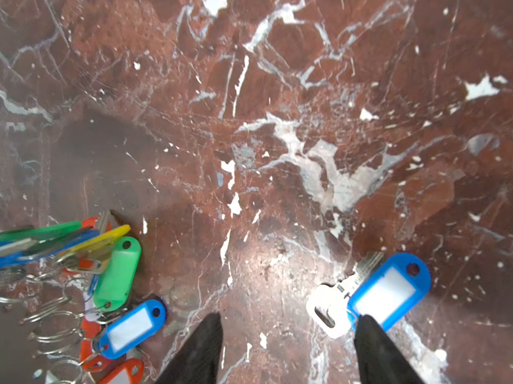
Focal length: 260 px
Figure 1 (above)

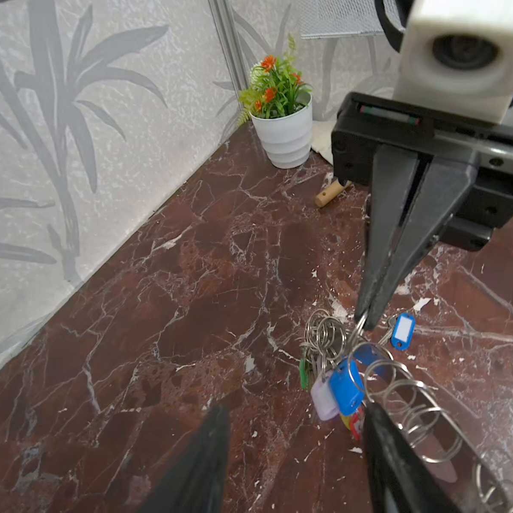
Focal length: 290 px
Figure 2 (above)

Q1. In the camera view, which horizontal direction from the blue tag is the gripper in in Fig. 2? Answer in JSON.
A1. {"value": "left"}

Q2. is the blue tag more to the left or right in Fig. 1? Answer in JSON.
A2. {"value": "right"}

